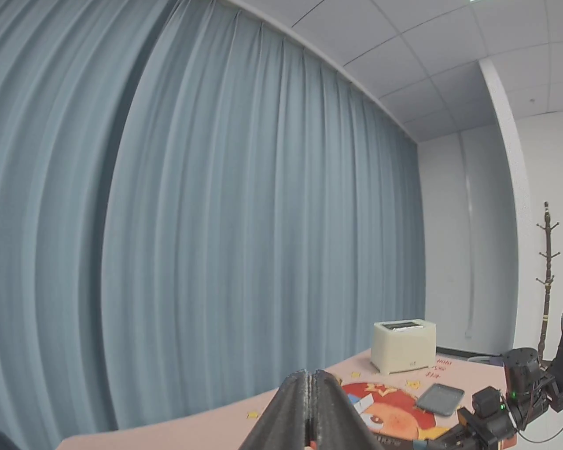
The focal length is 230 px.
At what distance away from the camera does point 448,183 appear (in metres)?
2.511

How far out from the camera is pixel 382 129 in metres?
2.237

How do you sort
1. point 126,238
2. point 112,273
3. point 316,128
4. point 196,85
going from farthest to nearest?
point 316,128, point 196,85, point 126,238, point 112,273

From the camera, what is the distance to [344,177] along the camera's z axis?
66.79 inches

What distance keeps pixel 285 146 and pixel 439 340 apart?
287.5 cm

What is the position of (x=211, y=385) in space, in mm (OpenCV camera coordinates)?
(-338, 728, 887)

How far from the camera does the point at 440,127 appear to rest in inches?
96.98

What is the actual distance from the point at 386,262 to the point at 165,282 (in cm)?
179.1

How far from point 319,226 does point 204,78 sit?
3.613 ft

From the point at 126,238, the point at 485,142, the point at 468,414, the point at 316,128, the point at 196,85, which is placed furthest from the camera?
the point at 485,142

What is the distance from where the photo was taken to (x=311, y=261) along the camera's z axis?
1.415 meters

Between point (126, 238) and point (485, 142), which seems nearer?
point (126, 238)

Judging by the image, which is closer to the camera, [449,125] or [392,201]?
[392,201]

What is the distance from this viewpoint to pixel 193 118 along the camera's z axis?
3.488 feet

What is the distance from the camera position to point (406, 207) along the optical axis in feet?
7.767

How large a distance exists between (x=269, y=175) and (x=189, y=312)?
0.814 metres

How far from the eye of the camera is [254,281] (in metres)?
1.140

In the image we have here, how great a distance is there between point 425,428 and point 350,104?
2.233 metres

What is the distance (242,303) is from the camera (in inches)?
41.69

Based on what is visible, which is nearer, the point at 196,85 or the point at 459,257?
the point at 196,85

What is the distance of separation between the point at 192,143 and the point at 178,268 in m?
0.586

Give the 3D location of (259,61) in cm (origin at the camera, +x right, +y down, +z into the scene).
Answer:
(-15.7, -106.3, 134.1)

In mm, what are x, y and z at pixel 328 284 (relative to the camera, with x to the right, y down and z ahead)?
(304, 386, 1447)
